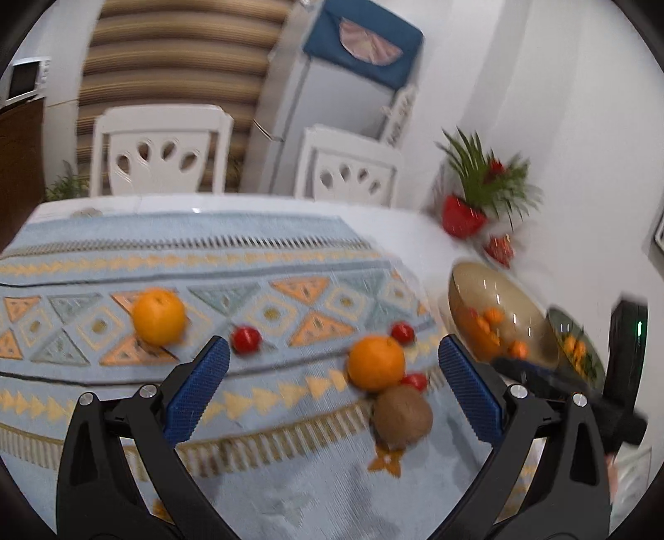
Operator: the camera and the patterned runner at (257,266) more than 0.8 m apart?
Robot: no
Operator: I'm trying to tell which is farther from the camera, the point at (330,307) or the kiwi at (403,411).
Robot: the point at (330,307)
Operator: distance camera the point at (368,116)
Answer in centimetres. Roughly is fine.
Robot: 107 cm
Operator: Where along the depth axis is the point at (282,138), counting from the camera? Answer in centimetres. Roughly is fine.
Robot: 100 cm
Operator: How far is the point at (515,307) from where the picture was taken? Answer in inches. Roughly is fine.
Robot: 17 in
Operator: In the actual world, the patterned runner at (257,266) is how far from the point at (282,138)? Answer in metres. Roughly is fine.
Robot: 0.88 m
